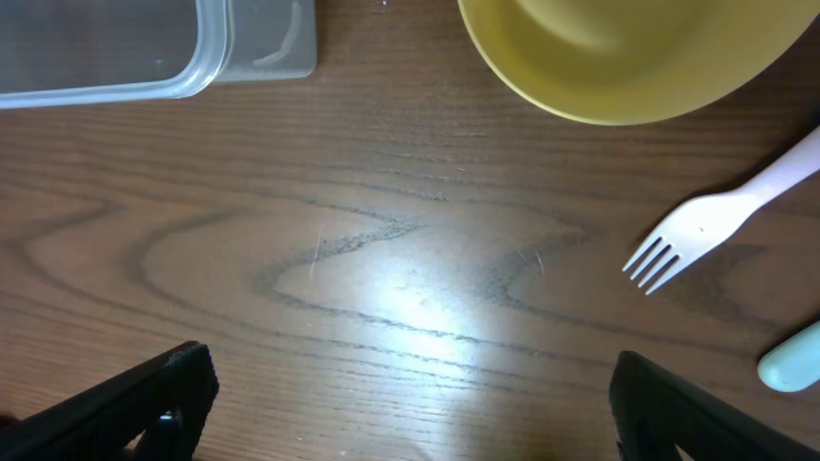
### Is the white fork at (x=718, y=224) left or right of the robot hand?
Right, that's it.

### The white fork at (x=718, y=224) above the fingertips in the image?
Yes.

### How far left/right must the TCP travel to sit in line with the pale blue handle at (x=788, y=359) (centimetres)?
Something like 18.1 centimetres right.

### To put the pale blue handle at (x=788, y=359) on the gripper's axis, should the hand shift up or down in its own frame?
The gripper should go down.

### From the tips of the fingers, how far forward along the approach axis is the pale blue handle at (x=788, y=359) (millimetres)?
Close to 82 millimetres.

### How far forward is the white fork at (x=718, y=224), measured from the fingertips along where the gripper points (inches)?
3.9 inches.

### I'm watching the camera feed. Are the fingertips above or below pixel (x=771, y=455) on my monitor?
The fingertips appear above pixel (x=771, y=455) in the photo.

